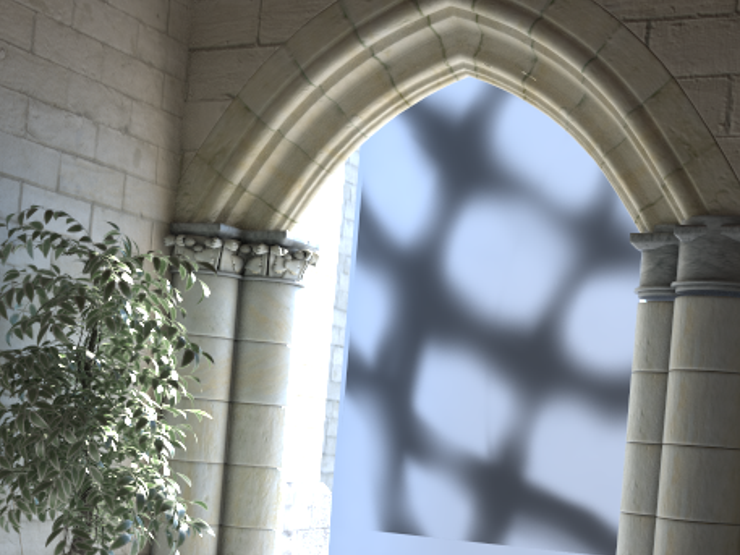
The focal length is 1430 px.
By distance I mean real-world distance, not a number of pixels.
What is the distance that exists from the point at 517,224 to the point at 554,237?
0.20 m

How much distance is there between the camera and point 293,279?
5.37 m

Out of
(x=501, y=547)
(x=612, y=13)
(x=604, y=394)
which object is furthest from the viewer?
(x=501, y=547)

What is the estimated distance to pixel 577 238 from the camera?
21.8ft

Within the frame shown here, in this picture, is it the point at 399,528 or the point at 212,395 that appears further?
the point at 399,528

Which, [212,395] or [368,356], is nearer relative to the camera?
[212,395]

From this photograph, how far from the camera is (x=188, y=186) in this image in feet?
17.6

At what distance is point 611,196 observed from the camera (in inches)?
260

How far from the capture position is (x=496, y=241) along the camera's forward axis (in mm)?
6824

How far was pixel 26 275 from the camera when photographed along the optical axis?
440 centimetres

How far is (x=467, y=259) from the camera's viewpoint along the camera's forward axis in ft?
22.6

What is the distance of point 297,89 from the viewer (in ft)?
17.1

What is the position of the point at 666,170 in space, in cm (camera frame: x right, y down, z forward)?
(93, -33, 458)

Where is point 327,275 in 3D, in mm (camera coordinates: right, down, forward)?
(-188, -4, 6462)

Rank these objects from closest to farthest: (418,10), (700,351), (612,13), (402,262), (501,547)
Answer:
(700,351)
(612,13)
(418,10)
(402,262)
(501,547)

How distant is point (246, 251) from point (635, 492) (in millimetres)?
1695

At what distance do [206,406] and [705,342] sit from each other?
1.83m

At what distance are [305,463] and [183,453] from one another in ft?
3.92

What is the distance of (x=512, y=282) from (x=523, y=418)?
640 millimetres

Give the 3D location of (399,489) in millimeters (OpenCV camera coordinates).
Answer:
(141, 1020, 6857)

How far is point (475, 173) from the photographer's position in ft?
22.7

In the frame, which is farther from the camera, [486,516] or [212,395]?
[486,516]

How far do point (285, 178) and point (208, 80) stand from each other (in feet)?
1.49
